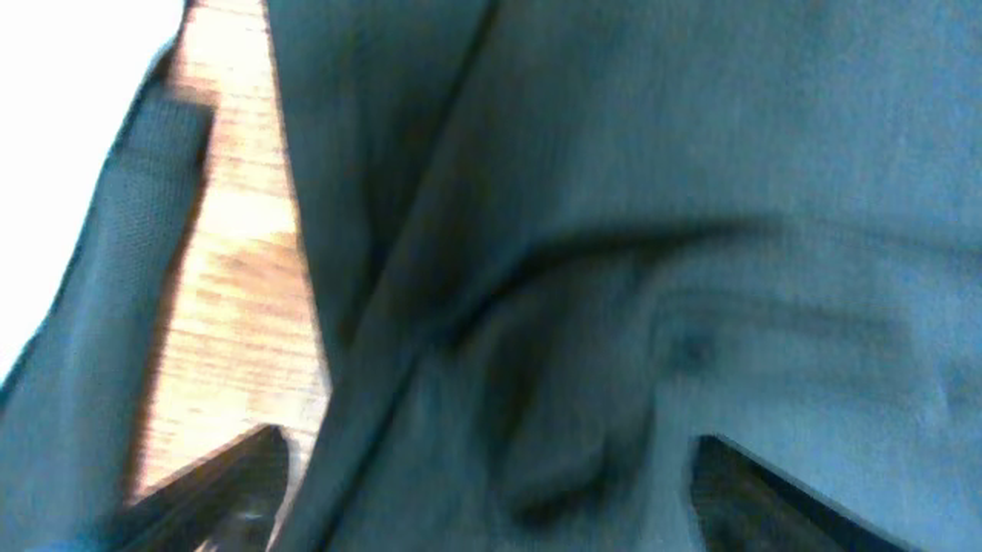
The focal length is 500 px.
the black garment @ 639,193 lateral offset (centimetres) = right by 3.5
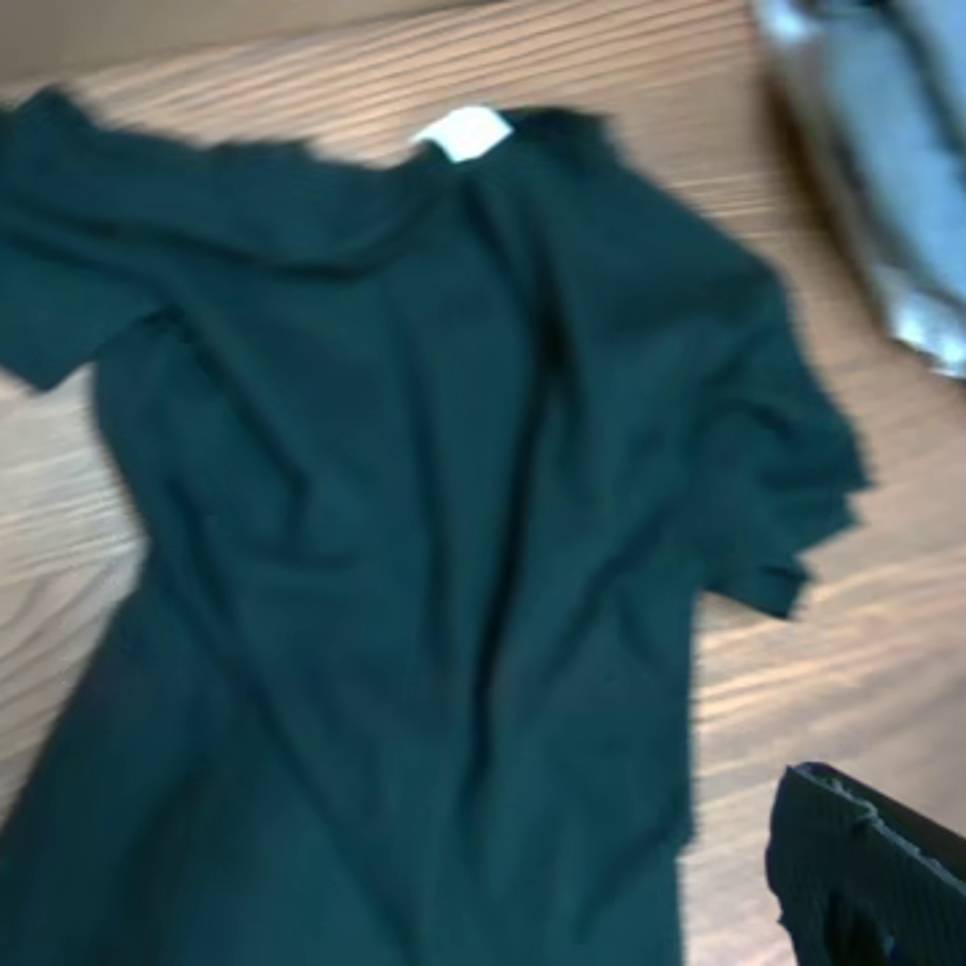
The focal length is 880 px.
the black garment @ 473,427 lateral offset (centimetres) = right by 5.8
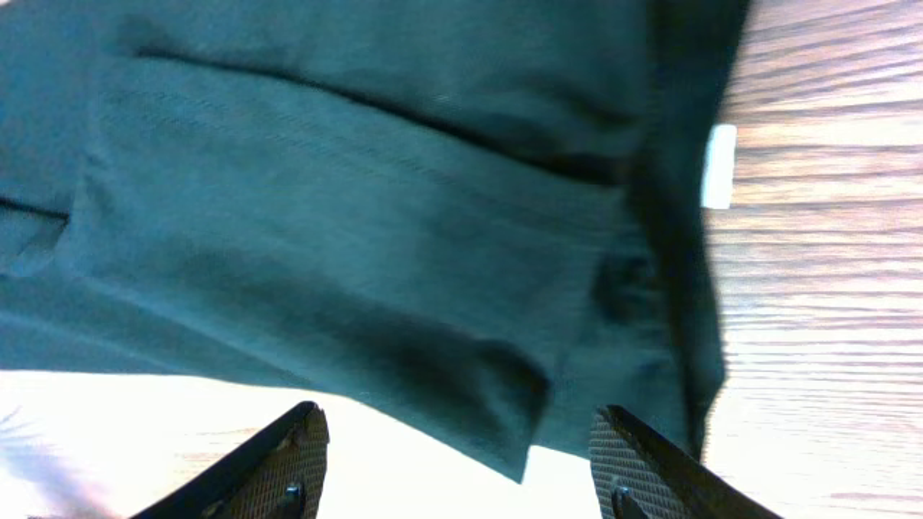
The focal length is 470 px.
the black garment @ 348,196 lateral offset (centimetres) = left by 3.9
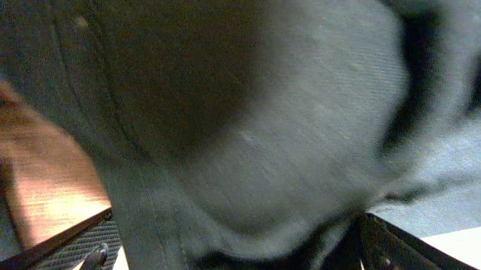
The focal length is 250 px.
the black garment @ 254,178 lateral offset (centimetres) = right by 0.6
